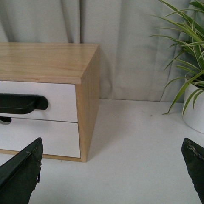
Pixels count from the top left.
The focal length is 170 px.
Q1. Does the handle seen at <1, 102> lie left or right of the jaws?
a: right
b: left
A1. b

Q2. What's the approach distance from the fingertips to the handle seen at <1, 102>?
a: 0.185 metres
b: 0.406 metres
A2. a

